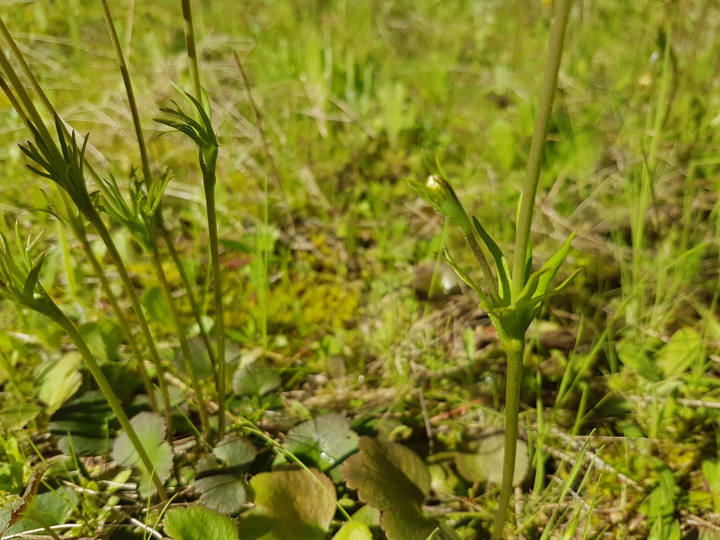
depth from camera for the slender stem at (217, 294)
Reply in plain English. Close to 15.1 centimetres.
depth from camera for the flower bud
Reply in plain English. Close to 12.5 centimetres.
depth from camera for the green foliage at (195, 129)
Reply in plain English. Close to 13.1 centimetres.
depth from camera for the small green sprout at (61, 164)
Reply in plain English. Close to 12.7 centimetres.
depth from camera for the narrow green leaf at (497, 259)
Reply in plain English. Close to 13.1 centimetres.
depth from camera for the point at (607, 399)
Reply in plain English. Close to 20.5 centimetres.
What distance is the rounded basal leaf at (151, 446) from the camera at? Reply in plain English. About 17.1 centimetres from the camera.
